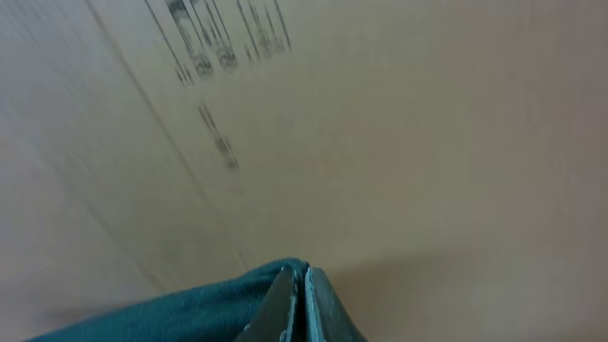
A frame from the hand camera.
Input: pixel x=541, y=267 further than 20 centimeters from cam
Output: Yes
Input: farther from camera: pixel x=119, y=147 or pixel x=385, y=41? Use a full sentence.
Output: Ranking pixel x=119, y=147 and pixel x=385, y=41 by depth, the farther comes out as pixel x=119, y=147.
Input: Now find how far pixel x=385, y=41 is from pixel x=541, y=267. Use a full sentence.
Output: The distance from pixel x=541, y=267 to pixel x=385, y=41 is 34.8 centimeters.
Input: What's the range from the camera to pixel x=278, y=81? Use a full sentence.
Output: The distance from the camera to pixel x=278, y=81 comes out to 28.1 centimeters.
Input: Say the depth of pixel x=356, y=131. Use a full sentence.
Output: The camera is separated from pixel x=356, y=131 by 30.3 centimeters.
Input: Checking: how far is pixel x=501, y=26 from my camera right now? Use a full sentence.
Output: Judging by eye, pixel x=501, y=26 is 24.8 centimeters from the camera.
